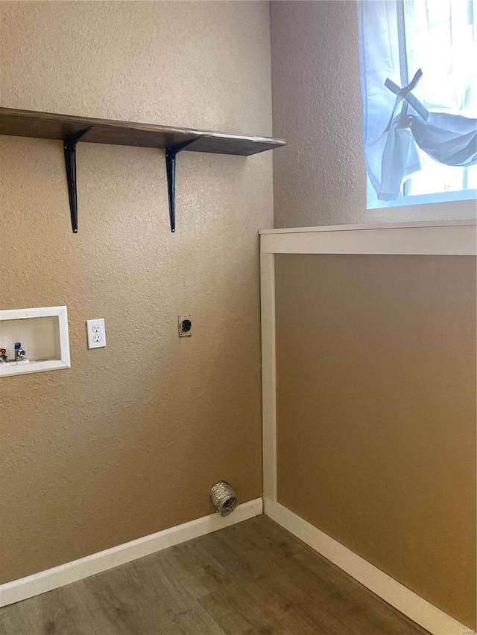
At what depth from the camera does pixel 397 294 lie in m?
1.80

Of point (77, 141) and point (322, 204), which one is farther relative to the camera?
point (322, 204)

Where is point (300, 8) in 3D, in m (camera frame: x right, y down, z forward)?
(0.25, -1.24, 2.20)

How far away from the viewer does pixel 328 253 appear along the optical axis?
6.74 ft

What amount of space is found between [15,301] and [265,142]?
3.56ft

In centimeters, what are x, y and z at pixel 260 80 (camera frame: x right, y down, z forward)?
(9, -102, 235)

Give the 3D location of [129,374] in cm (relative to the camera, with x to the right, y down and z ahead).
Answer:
(-42, 22, 213)

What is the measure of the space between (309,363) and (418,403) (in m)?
0.55

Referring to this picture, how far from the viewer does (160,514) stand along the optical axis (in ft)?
7.45

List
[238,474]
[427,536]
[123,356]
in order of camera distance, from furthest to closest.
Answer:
1. [238,474]
2. [123,356]
3. [427,536]

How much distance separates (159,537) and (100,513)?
0.29 meters

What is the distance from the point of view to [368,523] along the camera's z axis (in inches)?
79.0

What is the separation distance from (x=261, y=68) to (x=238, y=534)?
201 centimetres

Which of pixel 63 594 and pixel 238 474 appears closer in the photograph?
pixel 63 594

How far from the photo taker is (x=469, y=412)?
160cm

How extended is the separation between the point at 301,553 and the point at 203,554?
1.31 ft

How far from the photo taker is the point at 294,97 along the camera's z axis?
227 cm

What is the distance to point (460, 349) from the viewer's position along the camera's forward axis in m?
1.61

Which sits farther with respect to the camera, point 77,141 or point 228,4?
point 228,4

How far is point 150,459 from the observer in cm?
221

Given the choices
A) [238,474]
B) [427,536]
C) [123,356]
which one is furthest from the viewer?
[238,474]

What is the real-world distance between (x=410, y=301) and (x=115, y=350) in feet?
3.57

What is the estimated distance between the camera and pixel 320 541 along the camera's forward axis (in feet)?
7.30
